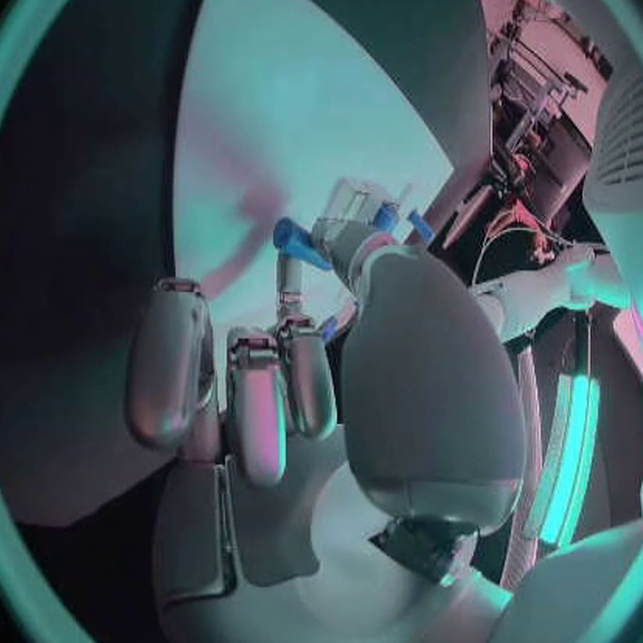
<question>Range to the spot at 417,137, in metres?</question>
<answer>around 0.152 m</answer>
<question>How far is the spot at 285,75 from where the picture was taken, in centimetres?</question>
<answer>around 6.3 cm</answer>
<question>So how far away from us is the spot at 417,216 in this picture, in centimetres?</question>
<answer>around 25.5 cm</answer>
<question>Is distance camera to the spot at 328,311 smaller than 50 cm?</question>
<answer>yep</answer>
